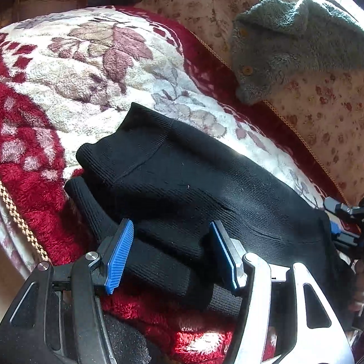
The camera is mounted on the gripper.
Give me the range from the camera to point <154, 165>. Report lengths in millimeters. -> 138 mm
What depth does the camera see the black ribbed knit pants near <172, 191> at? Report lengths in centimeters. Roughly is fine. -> 12 cm
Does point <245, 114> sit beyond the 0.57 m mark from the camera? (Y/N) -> N
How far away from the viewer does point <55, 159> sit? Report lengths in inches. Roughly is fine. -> 6 in
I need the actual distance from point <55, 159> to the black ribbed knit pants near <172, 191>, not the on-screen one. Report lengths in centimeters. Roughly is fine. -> 13 cm
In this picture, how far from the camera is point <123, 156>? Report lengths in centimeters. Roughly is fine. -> 14 cm
